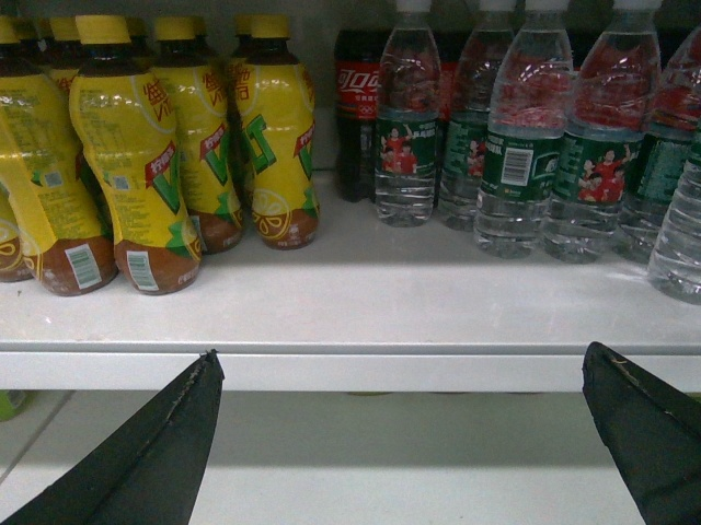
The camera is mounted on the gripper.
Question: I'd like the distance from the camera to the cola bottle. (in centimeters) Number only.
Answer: 48.1

